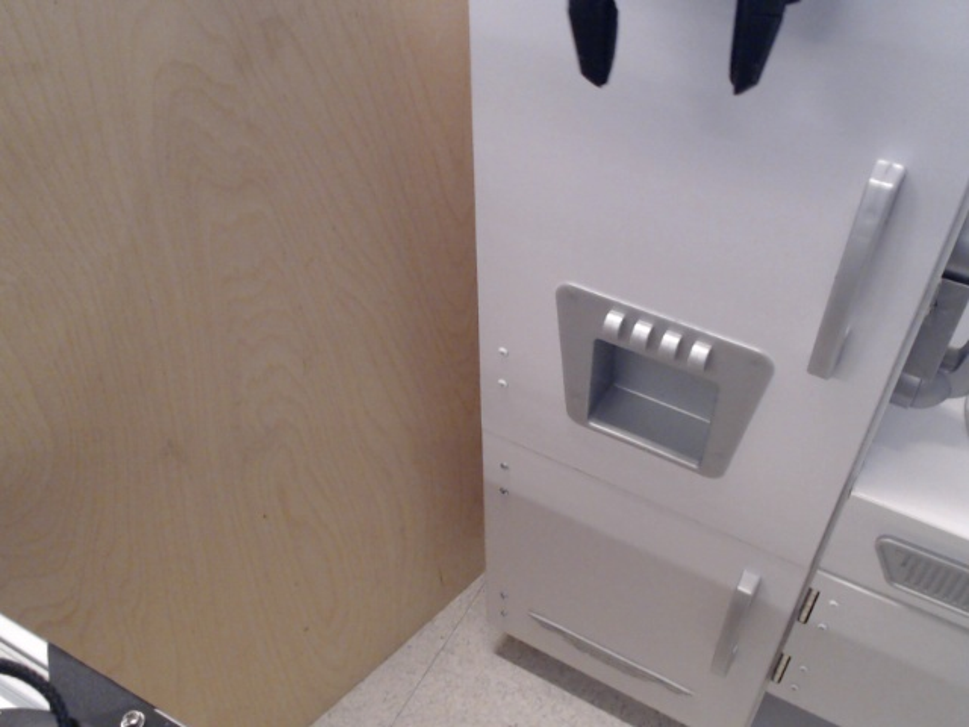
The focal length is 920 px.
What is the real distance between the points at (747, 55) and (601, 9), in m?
0.058
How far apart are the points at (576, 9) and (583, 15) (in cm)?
0.4
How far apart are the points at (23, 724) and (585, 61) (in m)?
0.298
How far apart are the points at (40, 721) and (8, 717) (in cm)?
1.0
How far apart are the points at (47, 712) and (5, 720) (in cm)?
1.2
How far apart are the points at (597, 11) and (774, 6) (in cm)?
6.4
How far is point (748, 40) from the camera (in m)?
0.344
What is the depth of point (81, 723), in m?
0.257
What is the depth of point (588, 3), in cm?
34.6
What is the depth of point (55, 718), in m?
0.258
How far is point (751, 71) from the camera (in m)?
0.354
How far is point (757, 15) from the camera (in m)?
0.336
